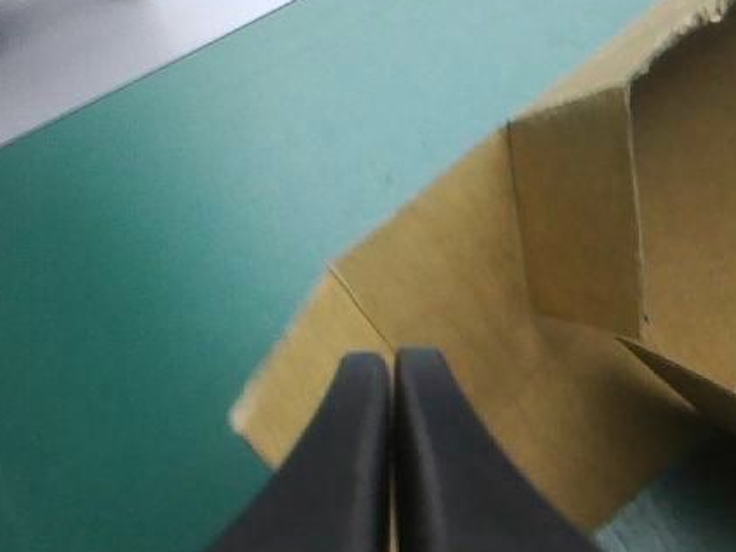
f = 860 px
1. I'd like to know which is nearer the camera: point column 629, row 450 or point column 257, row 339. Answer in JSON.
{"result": "point column 629, row 450"}
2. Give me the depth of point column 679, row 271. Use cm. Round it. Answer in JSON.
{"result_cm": 41}
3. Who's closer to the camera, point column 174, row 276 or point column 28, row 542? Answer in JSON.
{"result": "point column 28, row 542"}
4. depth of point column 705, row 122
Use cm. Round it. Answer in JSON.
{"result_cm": 41}
